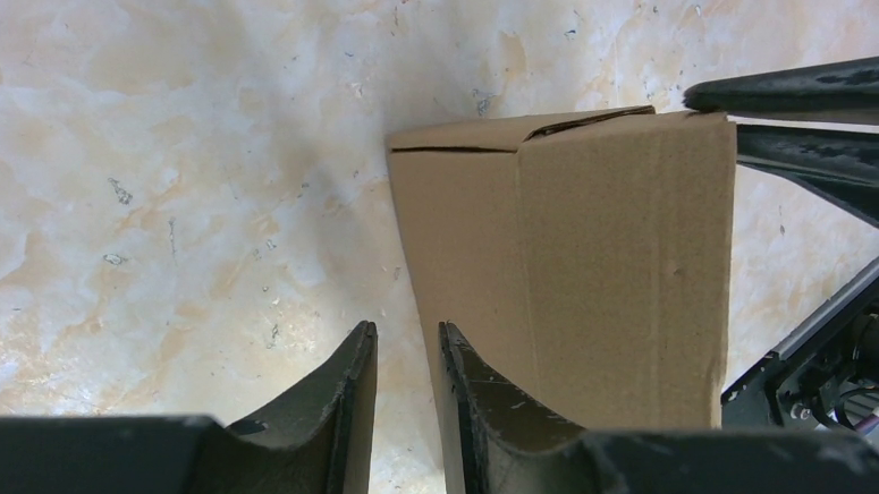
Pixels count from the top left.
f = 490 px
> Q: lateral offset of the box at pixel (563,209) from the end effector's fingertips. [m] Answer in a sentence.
The horizontal offset in the image from the tool tip to the box is 0.042 m right.
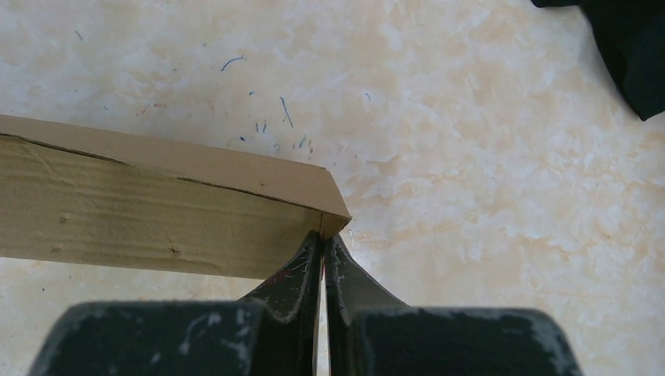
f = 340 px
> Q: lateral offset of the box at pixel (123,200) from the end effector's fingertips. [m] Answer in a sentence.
The horizontal offset in the image from the tool tip to the box is 0.079 m left.
